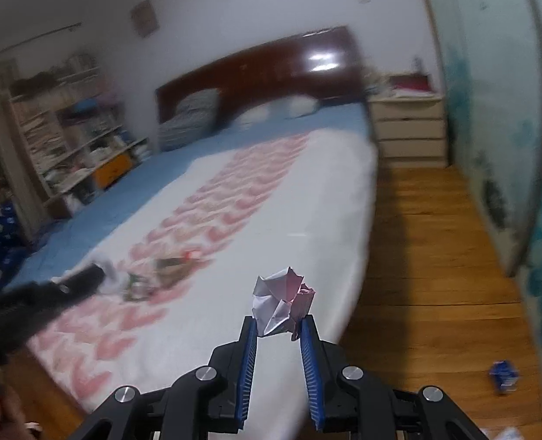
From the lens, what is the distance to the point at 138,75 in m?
2.209

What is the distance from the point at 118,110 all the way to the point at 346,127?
8.065 feet

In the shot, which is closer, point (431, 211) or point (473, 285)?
point (473, 285)

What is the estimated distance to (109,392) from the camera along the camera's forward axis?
0.241m

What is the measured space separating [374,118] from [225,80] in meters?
1.193

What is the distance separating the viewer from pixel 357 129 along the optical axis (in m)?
1.097

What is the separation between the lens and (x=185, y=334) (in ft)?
1.072

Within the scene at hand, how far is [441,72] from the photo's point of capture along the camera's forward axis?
1469 millimetres

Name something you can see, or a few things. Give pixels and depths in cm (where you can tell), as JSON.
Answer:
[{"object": "blue wrapper", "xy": [504, 376]}, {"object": "nightstand", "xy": [409, 132], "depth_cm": 153.3}, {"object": "wooden floor", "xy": [429, 265], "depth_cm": 93.0}]

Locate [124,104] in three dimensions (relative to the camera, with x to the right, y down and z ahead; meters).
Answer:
(-1.578, -1.309, 2.413)

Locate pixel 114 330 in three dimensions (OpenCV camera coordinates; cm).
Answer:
(-26.7, 17.7, 36.6)

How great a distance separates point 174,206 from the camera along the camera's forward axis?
0.853 metres

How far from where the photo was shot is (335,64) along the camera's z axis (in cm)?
164.9

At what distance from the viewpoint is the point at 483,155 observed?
3.246 feet

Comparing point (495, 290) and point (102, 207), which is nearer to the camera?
point (495, 290)

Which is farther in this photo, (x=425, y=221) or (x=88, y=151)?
(x=88, y=151)

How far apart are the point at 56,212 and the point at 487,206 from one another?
295.0cm

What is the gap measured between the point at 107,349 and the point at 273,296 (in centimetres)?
36.2
